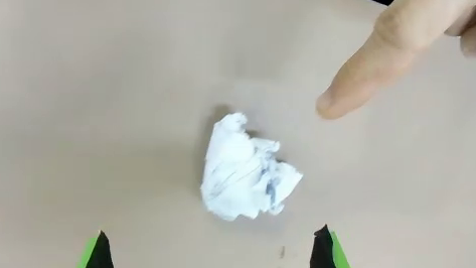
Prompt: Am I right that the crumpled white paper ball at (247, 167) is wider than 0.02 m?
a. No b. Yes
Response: b. Yes

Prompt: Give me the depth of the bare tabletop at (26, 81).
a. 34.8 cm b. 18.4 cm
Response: b. 18.4 cm

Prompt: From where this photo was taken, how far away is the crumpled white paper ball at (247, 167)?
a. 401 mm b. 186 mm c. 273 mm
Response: b. 186 mm

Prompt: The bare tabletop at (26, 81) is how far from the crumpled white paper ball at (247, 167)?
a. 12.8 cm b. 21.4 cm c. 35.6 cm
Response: a. 12.8 cm

